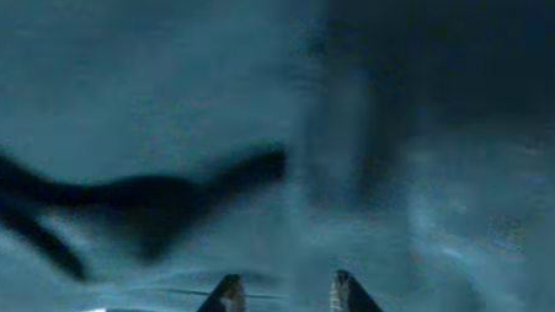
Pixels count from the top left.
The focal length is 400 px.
Q1. distance pixel 176,229 and pixel 249,145
Give it in centimeters.
A1. 4.2 centimetres.

Q2. which of pixel 176,229 and pixel 154,33 does the camera see from farther away
A2. Pixel 176,229.

Q3. Estimate the distance between the camera and pixel 442,79. Give it in centimeters.
A3. 11.0 centimetres.

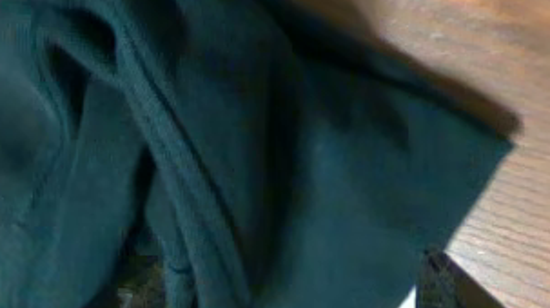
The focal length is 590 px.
Q4. distance pixel 24,58 and pixel 525,207
Give it in centimeters.
A4. 17.3 centimetres.

Q5. Estimate the distance between the camera and pixel 256,203. Give it in centimeters.
A5. 17.0 centimetres.

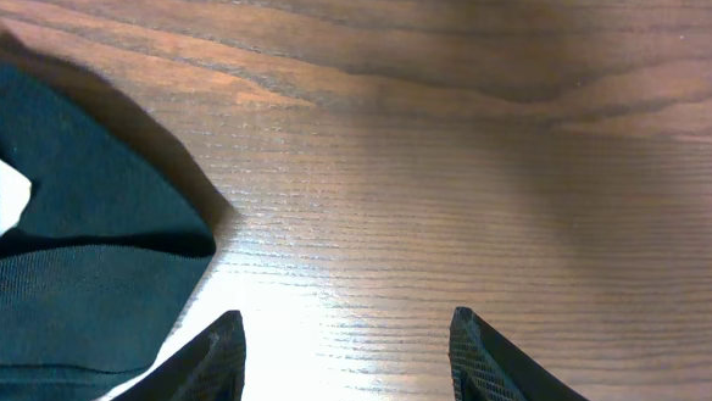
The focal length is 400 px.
Q6. distance pixel 693,32 and pixel 571,350
Give it in centimeters.
A6. 20.2 centimetres.

Q7. Estimate the distance between the camera and pixel 300,85. Give it in centimeters.
A7. 21.4 centimetres.

